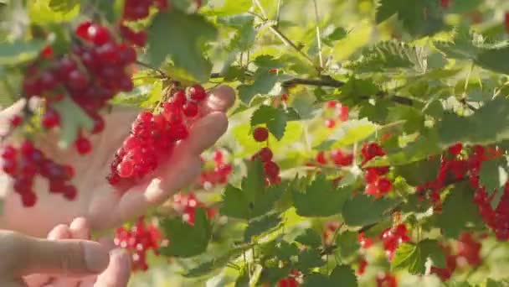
Query: How far back from the lens is the bunch of berries at x=155, y=137, in centimeters? Number only.
Result: 86.8
Query: Tell me how far into the scene the twig at x=283, y=37 sits, measured from the camera. Report lengths in centimeters. Number only.
Result: 94.8
Query: How far into the scene is the green leaf at x=391, y=59, counting from the camera, in centimeters? Number only.
Result: 91.1
Query: Need depth of pixel x=411, y=169 from the camera. Report lengths in centimeters. Number only.
Result: 95.3
Query: Camera-to-pixel x=458, y=174 range, in centimeters? Number only.
Result: 93.6
